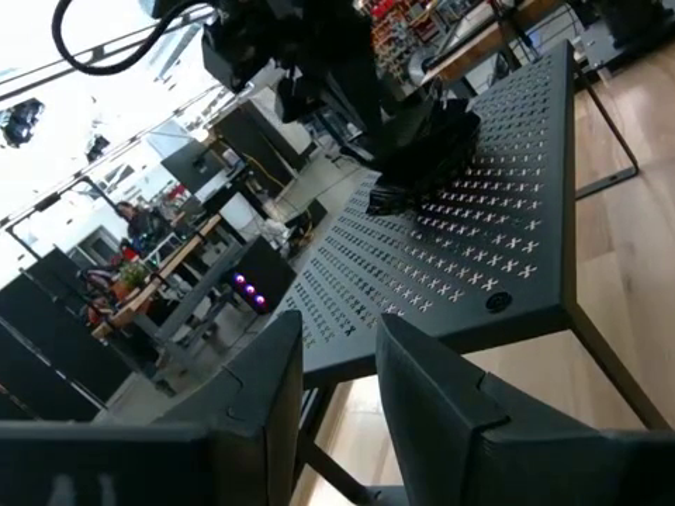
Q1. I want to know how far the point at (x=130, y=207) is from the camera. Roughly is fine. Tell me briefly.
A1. Somewhere near 3.7 m.

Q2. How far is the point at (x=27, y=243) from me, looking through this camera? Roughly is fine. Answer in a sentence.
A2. That's 3.4 m.

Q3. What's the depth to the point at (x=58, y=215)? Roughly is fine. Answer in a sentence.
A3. I'd say 3.5 m.

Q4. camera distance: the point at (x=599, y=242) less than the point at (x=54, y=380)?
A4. yes

